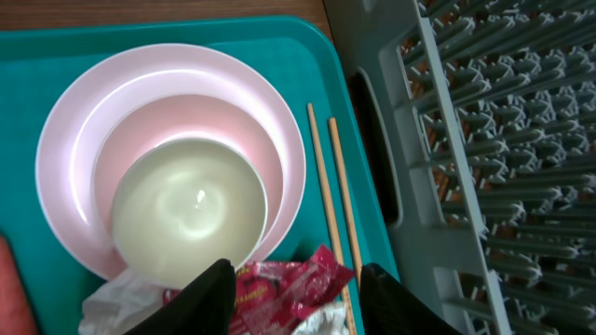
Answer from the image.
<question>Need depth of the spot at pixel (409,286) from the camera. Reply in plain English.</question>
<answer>I'd estimate 28.5 centimeters.</answer>
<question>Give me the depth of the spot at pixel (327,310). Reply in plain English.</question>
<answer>About 21.3 centimeters.</answer>
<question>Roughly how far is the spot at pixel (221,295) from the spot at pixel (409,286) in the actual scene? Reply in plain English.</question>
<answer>Roughly 25.2 centimeters in a straight line.</answer>
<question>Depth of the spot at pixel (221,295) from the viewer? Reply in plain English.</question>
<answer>It's about 8.0 centimeters away.</answer>
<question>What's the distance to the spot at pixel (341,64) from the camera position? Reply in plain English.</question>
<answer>Estimated at 30.3 centimeters.</answer>
